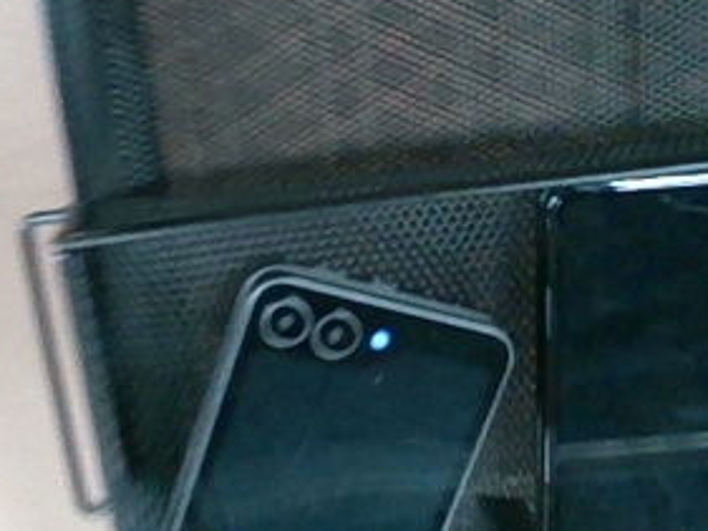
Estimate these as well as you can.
Measured from the camera, point x=86, y=471 is 415 millimeters away.
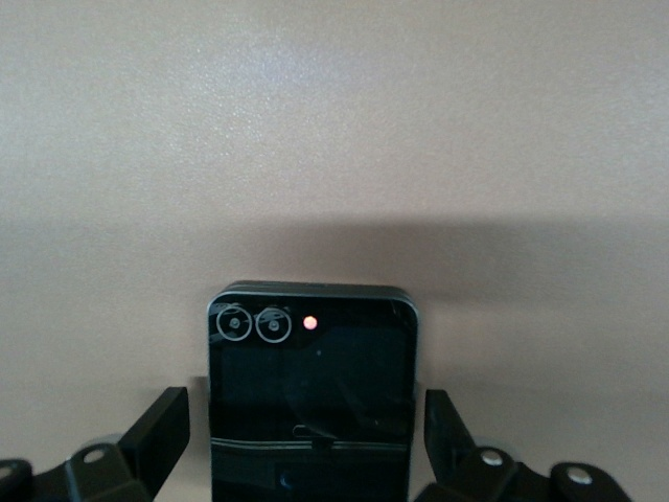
Measured from the camera, point x=365, y=405 is 141 millimeters away.
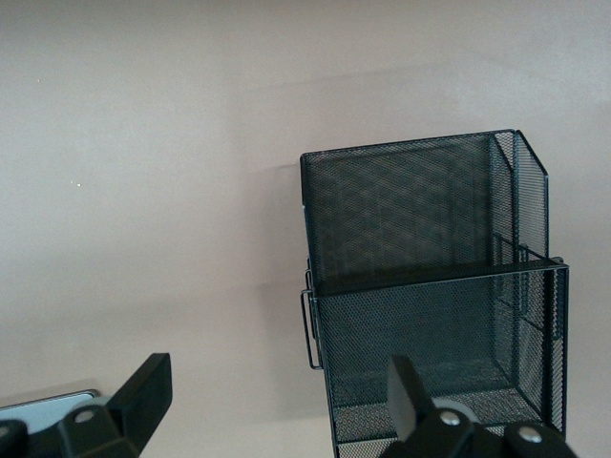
Measured from the camera, point x=410, y=233 is 492 millimeters away.
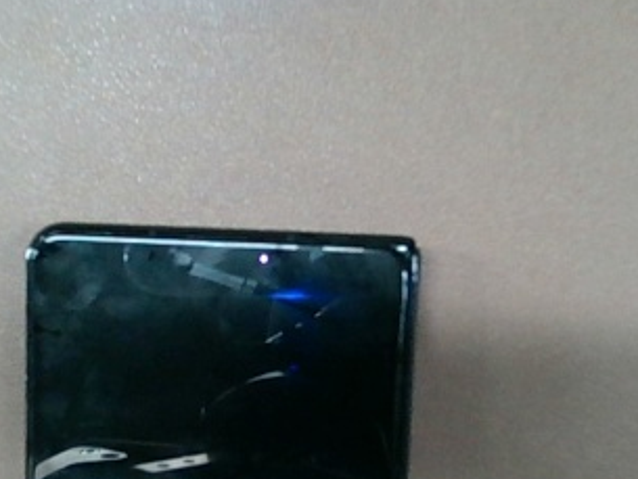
Measured from the camera, point x=15, y=11 is 156 millimeters away.
